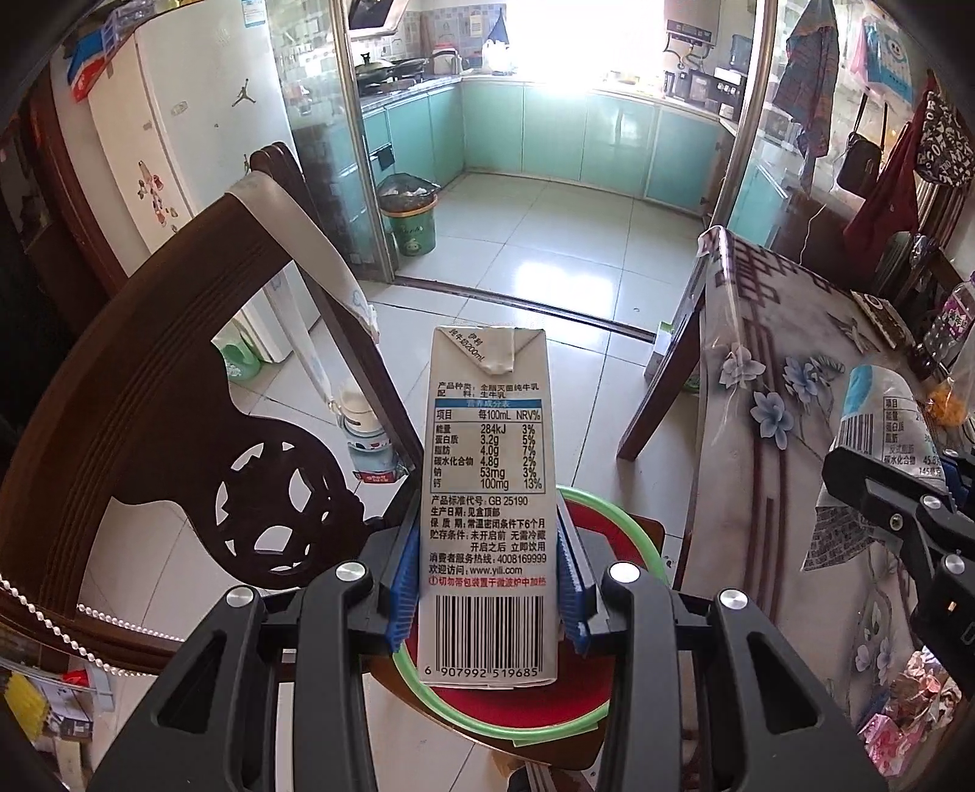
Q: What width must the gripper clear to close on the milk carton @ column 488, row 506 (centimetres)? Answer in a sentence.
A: The physical width of the milk carton @ column 488, row 506 comes out to 3.7 cm.
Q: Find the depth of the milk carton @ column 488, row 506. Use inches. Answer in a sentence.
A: From the viewpoint of this photo, the milk carton @ column 488, row 506 is 3.9 in away.
